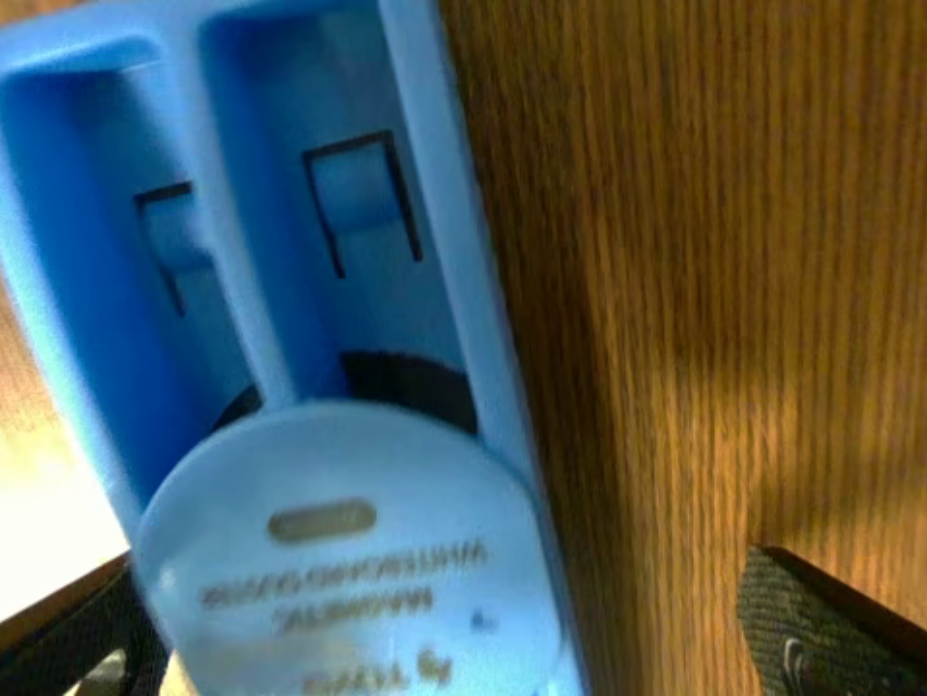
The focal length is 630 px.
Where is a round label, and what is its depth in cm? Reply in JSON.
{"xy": [338, 551], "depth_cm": 7.3}
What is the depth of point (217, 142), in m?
0.067
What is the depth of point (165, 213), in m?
0.080
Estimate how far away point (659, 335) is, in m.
0.093
